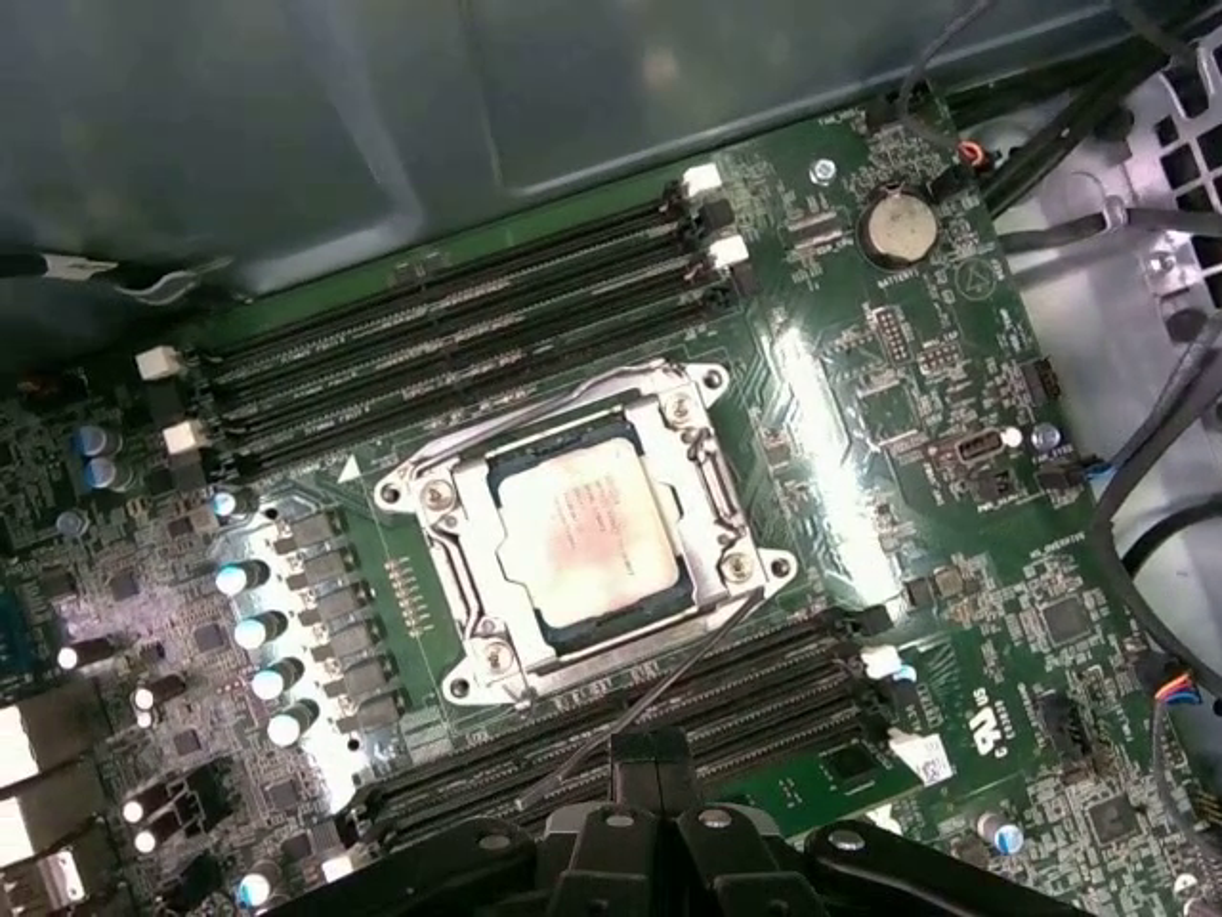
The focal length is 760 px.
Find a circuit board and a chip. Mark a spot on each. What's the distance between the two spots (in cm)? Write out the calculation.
Circuit board: pixel (927, 679), depth ~ 21.5 cm
Chip: pixel (587, 545), depth ~ 20.2 cm
Gap across the image ~ 10.4 cm
Depth gap = 21.5 - 20.2 = 1.3 cm
Straight-line distance = sqrt(gap across the image**2 + depth gap**2) = sqrt(10.4**2 + 1.3**2) = 10.5 cm
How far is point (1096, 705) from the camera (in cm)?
21.8
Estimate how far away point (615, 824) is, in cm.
10.8
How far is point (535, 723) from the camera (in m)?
0.205
